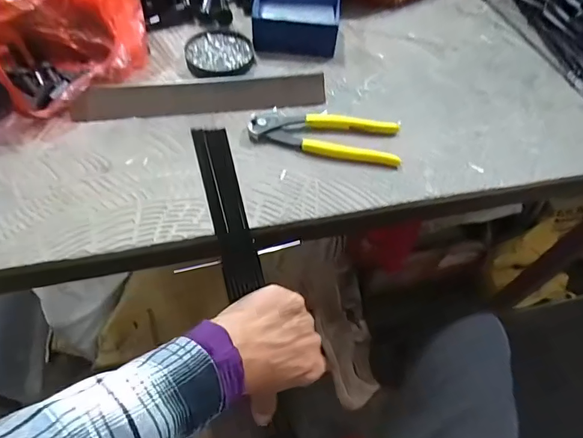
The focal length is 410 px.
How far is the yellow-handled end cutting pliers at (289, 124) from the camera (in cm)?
44.6
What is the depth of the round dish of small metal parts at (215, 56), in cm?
52.0
